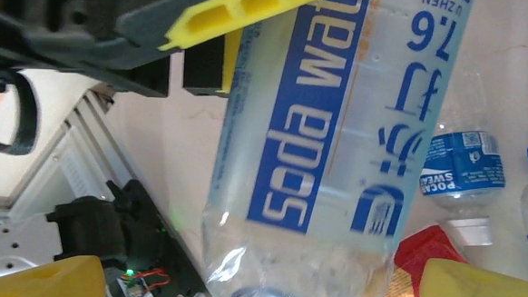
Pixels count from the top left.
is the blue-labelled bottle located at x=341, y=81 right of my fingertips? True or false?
true
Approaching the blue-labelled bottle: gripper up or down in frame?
up
